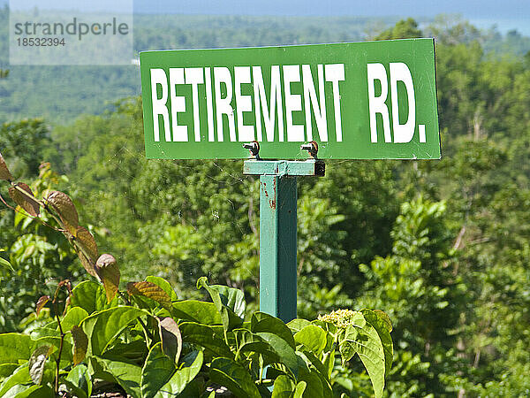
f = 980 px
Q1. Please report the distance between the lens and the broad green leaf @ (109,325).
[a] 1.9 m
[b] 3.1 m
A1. a

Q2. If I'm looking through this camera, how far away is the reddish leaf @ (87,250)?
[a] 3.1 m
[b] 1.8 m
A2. b

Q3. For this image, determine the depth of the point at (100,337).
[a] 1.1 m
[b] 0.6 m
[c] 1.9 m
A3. c

